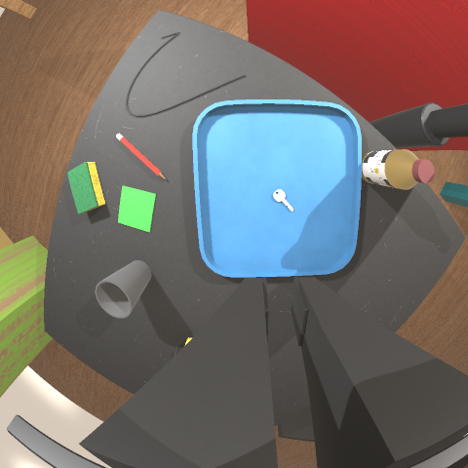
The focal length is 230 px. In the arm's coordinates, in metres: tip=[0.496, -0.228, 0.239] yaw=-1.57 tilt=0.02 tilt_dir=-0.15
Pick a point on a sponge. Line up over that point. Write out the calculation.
Sponge: pixel (86, 187)
Spot straight below the gripper: (260, 198)
Error right in the image: about -0.325 m
Error up in the image: about 0.038 m
Image right, in the arm's axes = (cos(yaw), sin(yaw)) = (cos(-1.57), sin(-1.57)) = (0.001, -1.000)
Image up, in the arm's axes = (-sin(yaw), cos(yaw)) = (1.000, 0.001)
Move = error right * image right + error up * image up = -0.325 * (0.001, -1.000) + 0.038 * (1.000, 0.001) = (0.038, 0.325) m
New position = tip + move = (0.496, -0.228) + (0.038, 0.325) = (0.534, 0.097) m
Length of the move = sqrt(0.038^2 + 0.325^2) = 0.327 m
Lined up already (within 0.02 m)? 0.327 >= 0.02, so no
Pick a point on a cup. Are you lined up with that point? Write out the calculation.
Cup: pixel (129, 283)
Spot straight below the gripper: (260, 198)
Error right in the image: about -0.216 m
Error up in the image: about -0.121 m
Image right, in the arm's axes = (cos(yaw), sin(yaw)) = (cos(-1.57), sin(-1.57)) = (0.001, -1.000)
Image up, in the arm's axes = (-sin(yaw), cos(yaw)) = (1.000, 0.001)
Move = error right * image right + error up * image up = -0.216 * (0.001, -1.000) + (-0.121) * (1.000, 0.001) = (-0.121, 0.216) m
New position = tip + move = (0.496, -0.228) + (-0.121, 0.216) = (0.375, -0.012) m
Length of the move = sqrt((-0.121)^2 + 0.216^2) = 0.248 m
Lined up (within 0.02 m)? 0.248 >= 0.02, so no
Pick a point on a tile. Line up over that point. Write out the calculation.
Tile: pixel (136, 208)
Spot straight below the gripper: (260, 198)
Error right in the image: about -0.227 m
Error up in the image: about -0.011 m
Image right, in the arm's axes = (cos(yaw), sin(yaw)) = (cos(-1.57), sin(-1.57)) = (0.001, -1.000)
Image up, in the arm's axes = (-sin(yaw), cos(yaw)) = (1.000, 0.001)
Move = error right * image right + error up * image up = -0.227 * (0.001, -1.000) + (-0.011) * (1.000, 0.001) = (-0.011, 0.227) m
New position = tip + move = (0.496, -0.228) + (-0.011, 0.227) = (0.485, -0.001) m
Length of the move = sqrt((-0.011)^2 + 0.227^2) = 0.227 m
Lined up already (within 0.02 m)? 0.227 >= 0.02, so no
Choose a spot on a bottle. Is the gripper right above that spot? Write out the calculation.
Bottle: pixel (396, 169)
Spot straight below the gripper: (260, 198)
Error right in the image: about 0.177 m
Error up in the image: about 0.062 m
Image right, in the arm's axes = (cos(yaw), sin(yaw)) = (cos(-1.57), sin(-1.57)) = (0.001, -1.000)
Image up, in the arm's axes = (-sin(yaw), cos(yaw)) = (1.000, 0.001)
Move = error right * image right + error up * image up = 0.177 * (0.001, -1.000) + 0.062 * (1.000, 0.001) = (0.062, -0.177) m
New position = tip + move = (0.496, -0.228) + (0.062, -0.177) = (0.558, -0.405) m
Length of the move = sqrt(0.062^2 + (-0.177)^2) = 0.188 m
Lined up (within 0.02 m)? 0.188 >= 0.02, so no
